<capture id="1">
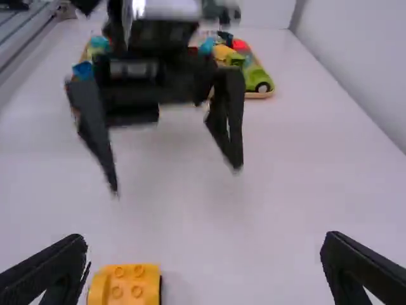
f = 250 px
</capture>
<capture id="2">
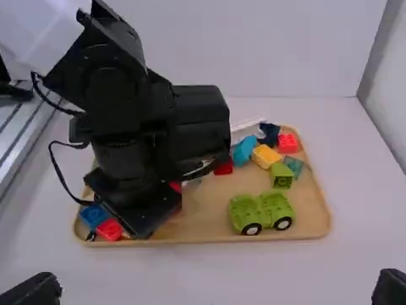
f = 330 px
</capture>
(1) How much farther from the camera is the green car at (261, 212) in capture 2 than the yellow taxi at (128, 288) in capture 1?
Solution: 27.9 centimetres.
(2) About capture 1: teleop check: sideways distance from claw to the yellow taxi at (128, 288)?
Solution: 6.4 centimetres left.
